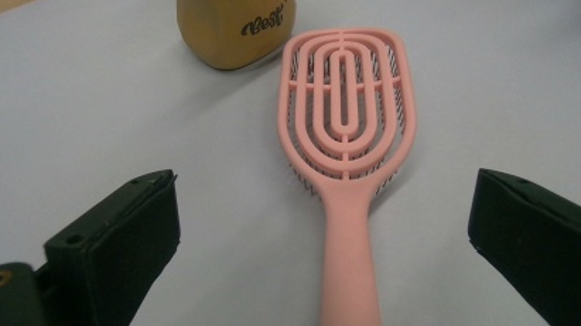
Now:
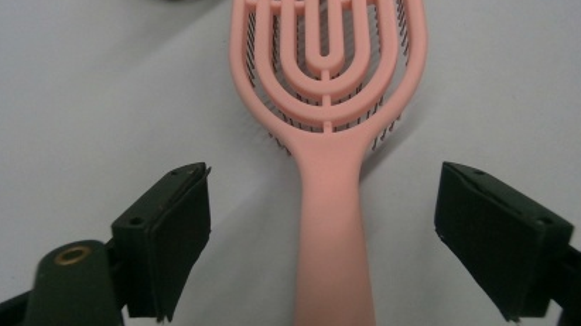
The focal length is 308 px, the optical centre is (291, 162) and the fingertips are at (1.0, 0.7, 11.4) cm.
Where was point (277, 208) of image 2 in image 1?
[302, 235]
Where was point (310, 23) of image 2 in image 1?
[334, 101]
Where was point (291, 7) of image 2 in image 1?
[321, 89]
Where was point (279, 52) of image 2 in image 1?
[311, 121]
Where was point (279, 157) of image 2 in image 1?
[305, 196]
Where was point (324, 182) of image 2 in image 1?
[342, 216]
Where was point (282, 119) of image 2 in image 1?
[312, 167]
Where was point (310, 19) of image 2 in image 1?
[334, 99]
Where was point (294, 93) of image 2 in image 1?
[322, 150]
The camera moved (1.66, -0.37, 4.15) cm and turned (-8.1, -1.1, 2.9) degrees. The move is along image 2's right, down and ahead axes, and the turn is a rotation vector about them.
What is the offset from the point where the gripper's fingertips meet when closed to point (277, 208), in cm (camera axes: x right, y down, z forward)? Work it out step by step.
In image 1: (302, 235)
Lens distortion: small
With the camera's turn undone = (302, 235) rotated by (8.1, 1.1, -2.9) degrees = (310, 189)
Disparity in x = 310 − 277 = 33 px
Pixels from centre = 310 − 291 = 19 px
Depth = (focal length × move right − pixels from centre × move ahead) / disparity = (308 × 1.66 − 19 × 4.15) / 33 = (511.28 − 78.85) / 33 = 432.43 / 33 = 13.1 cm
Right of the camera = (x − centre x) × depth / focal length = (277 − 291) × 13.1 / 308 = -0.6 cm
Down from the camera = (y − centre y) × depth / focal length = (208 − 162) × 13.1 / 308 = 2.0 cm
Offset = (right, down, depth) − fingertips = (-0.6, 2.0, 13.1) − (1.0, 0.7, 11.4) = (-1.6, 1.3, 1.7) cm
Between the fingers? maybe
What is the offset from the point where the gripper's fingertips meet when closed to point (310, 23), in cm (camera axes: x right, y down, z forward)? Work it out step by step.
In image 1: (334, 101)
Lens distortion: small
With the camera's turn undone = (334, 101) rotated by (8.1, 1.1, -2.9) degrees = (337, 52)
Disparity in y = 52 − 23 = 29 px
Pixels from centre = 52 − 162 = -110 px
Depth = (focal length × move down − pixels from centre × move ahead) / disparity = (308 × (-0.37) − (-110) × 4.15) / 29 = (-113.96 − (-456.5)) / 29 = 342.54 / 29 = 11.8 cm
Right of the camera = (x − centre x) × depth / focal length = (310 − 291) × 11.8 / 308 = 0.7 cm
Down from the camera = (y − centre y) × depth / focal length = (23 − 162) × 11.8 / 308 = -5.3 cm
Offset = (right, down, depth) − fingertips = (0.7, -5.3, 11.8) − (1.0, 0.7, 11.4) = (-0.3, -6.0, 0.4) cm
Between the fingers? no
